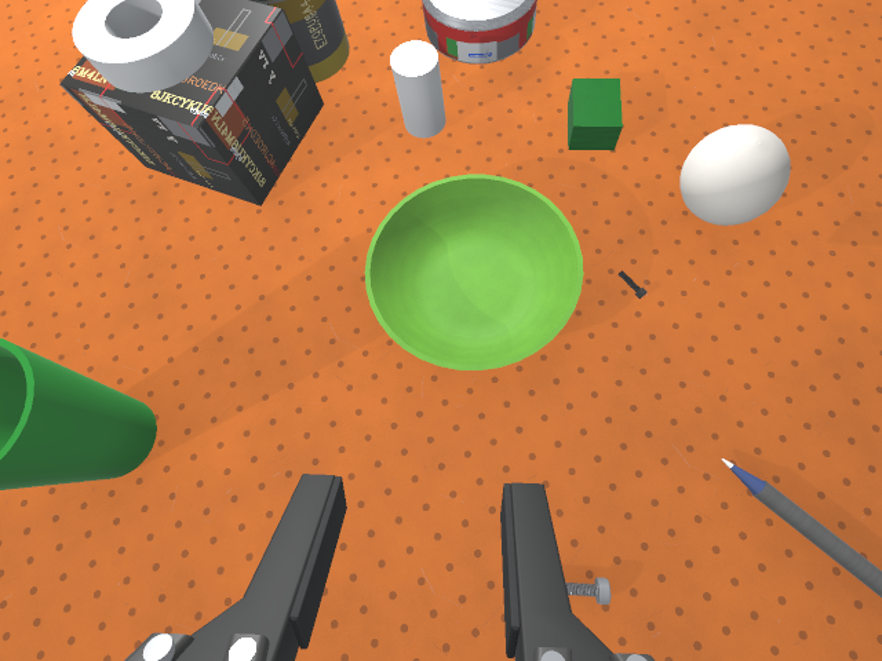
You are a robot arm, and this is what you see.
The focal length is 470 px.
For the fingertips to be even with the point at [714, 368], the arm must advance 14 cm.
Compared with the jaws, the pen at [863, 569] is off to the right.
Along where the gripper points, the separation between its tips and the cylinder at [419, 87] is 25 cm.
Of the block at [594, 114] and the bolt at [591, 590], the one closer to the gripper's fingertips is the bolt.
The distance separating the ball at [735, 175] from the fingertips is 24 cm.
